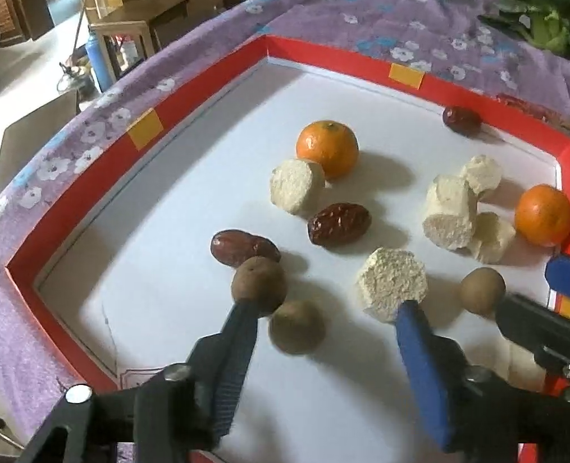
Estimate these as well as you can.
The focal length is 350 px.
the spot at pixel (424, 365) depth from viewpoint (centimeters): 8.2
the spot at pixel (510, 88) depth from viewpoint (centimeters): 26.1
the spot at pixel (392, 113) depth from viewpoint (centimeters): 22.8
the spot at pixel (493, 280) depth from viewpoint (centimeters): 12.6
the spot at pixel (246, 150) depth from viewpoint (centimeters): 21.2
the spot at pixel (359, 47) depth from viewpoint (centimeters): 29.7
